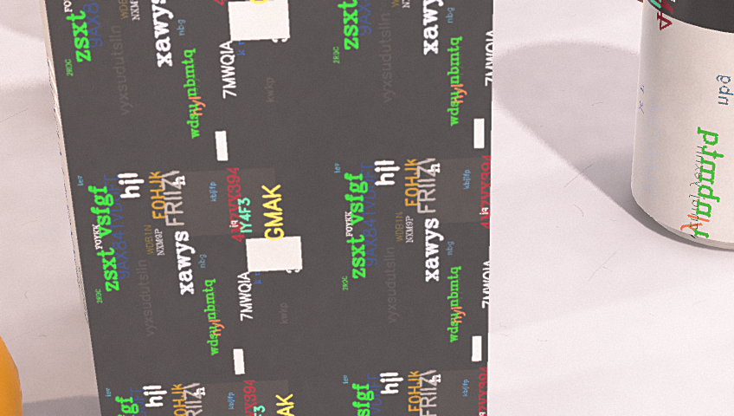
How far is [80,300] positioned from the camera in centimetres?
50.2

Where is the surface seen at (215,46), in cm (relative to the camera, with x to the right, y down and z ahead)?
(-3.3, -3.5, 31.8)

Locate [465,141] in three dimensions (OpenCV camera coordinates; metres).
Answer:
(0.022, -0.015, 0.332)

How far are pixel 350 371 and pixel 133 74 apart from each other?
0.301ft

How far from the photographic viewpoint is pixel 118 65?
319 mm

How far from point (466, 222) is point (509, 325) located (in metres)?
0.150

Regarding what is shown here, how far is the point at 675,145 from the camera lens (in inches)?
20.21

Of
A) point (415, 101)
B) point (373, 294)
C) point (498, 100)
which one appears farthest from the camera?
point (498, 100)

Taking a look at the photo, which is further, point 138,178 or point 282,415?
point 282,415

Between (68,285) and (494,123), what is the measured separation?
201mm

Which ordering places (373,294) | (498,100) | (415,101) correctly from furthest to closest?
(498,100) → (373,294) → (415,101)

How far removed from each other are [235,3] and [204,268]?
0.065m

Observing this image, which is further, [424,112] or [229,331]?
[229,331]

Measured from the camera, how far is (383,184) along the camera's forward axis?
1.102 feet

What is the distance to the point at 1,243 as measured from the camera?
1.781 ft

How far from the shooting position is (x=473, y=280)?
34.9cm

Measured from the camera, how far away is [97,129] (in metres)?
0.325

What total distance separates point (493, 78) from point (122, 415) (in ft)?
1.123

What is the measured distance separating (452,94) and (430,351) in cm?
6.8

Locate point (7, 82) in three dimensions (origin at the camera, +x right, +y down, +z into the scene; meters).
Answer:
(-0.164, -0.057, 0.675)

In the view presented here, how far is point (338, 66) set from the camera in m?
0.322

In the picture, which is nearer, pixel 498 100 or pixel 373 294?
pixel 373 294

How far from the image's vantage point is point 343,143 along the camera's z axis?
1.084ft
